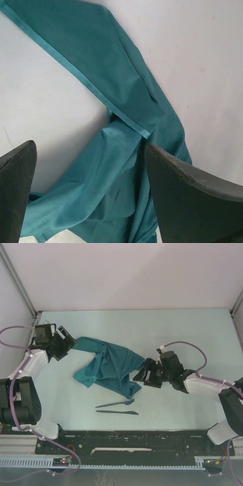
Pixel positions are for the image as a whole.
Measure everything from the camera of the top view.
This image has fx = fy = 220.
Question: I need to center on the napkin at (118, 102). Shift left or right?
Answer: right

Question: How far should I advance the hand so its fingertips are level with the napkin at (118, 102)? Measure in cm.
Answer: about 11.7 cm

